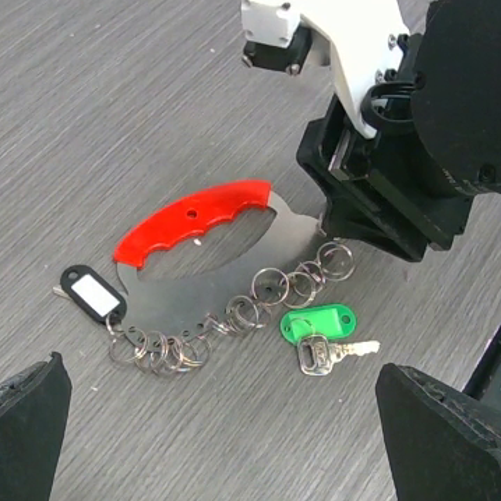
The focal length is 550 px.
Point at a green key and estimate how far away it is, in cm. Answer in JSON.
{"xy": [331, 321], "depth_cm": 33.9}
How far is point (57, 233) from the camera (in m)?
0.347
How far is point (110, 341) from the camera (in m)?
0.323
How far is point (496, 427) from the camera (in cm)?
9.7
